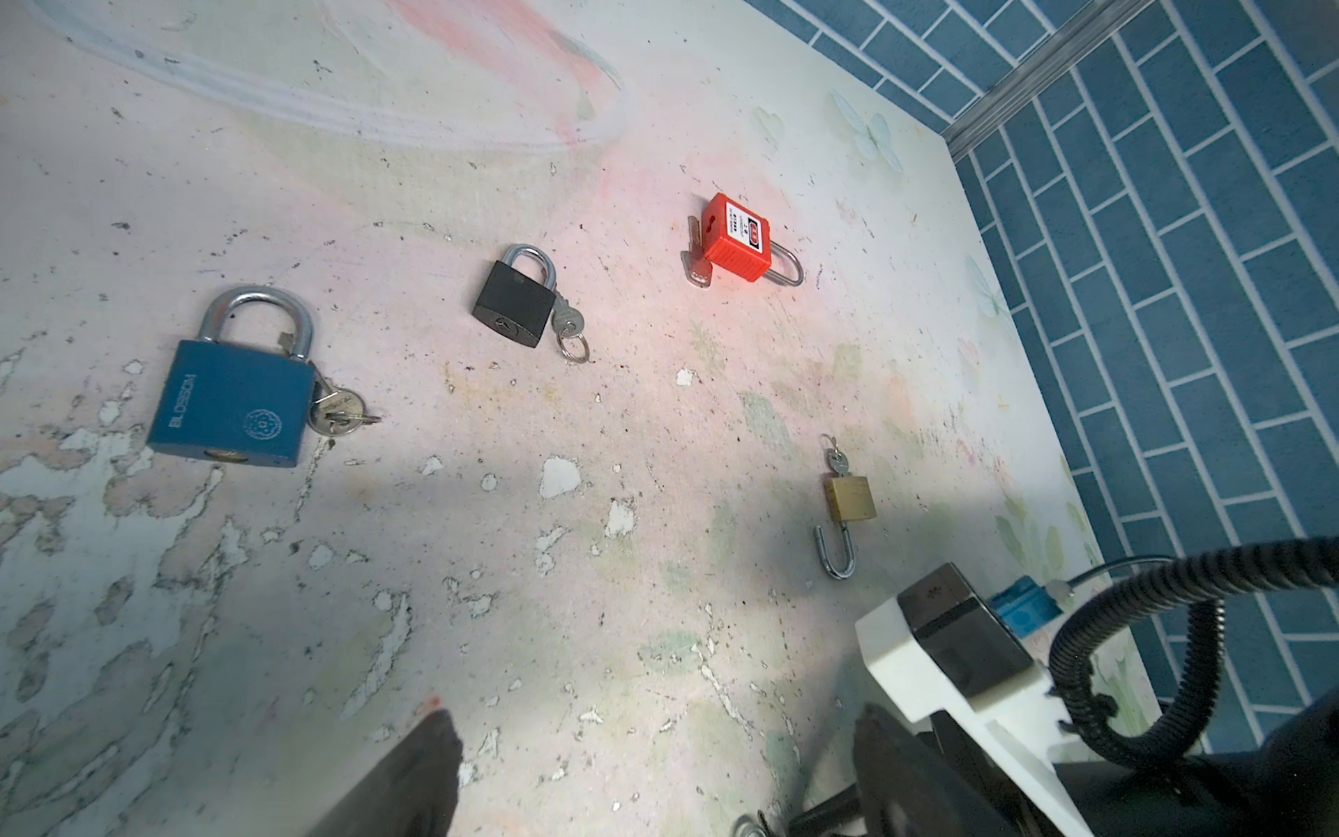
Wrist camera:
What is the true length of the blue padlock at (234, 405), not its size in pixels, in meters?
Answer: approx. 0.065 m
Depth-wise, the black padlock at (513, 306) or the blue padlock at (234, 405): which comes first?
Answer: the blue padlock
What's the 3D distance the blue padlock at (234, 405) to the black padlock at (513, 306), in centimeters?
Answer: approx. 11.0 cm
